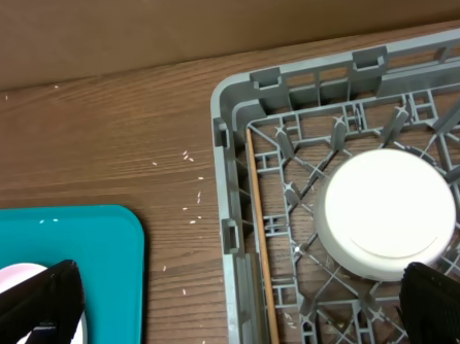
What lateral offset do the fingertips have to make up to be aligned with the rack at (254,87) (mm)?
Right by 12 mm

Sideways adjustment for the upturned bowl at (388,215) (mm)?
Right by 115 mm

From the fingertips, how far forward (along the gripper axis) is the upturned bowl (mm)?
Approx. 149 mm

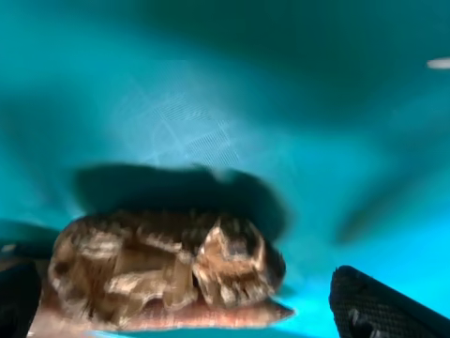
What lateral offset do the fingertips have to make up to be aligned with the chunk at (167,268) (mm)?
Left by 5 mm

Sideways adjustment for the teal tray at (261,113) (mm)?
Right by 20 mm

